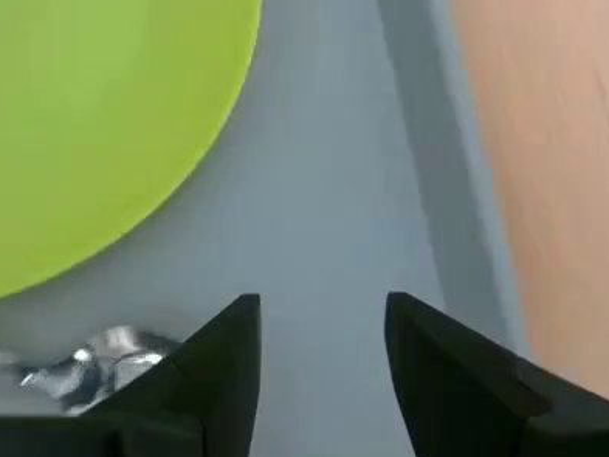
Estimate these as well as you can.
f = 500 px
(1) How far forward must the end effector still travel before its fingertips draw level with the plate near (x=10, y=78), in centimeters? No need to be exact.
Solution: 8 cm ahead.
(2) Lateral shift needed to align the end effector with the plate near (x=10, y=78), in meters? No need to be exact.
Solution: 0.10 m left or so.
